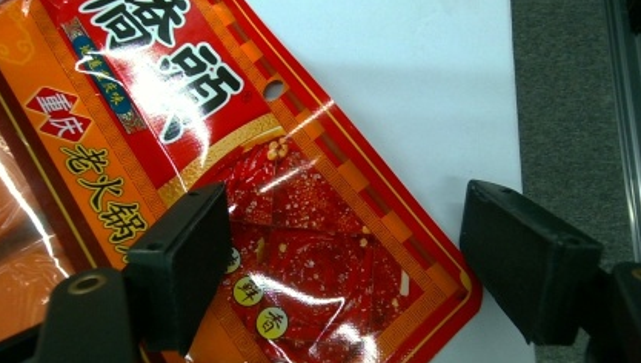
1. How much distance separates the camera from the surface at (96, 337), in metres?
About 0.045 metres from the camera.
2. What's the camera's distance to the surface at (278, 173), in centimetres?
Looks like 10.5 centimetres.
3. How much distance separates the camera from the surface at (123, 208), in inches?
The camera is 3.7 inches from the surface at (123, 208).
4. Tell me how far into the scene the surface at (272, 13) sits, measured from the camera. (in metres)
Depth: 0.126 metres.
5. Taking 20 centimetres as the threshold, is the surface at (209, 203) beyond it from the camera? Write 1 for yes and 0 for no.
0
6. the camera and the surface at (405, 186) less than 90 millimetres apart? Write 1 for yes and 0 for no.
0
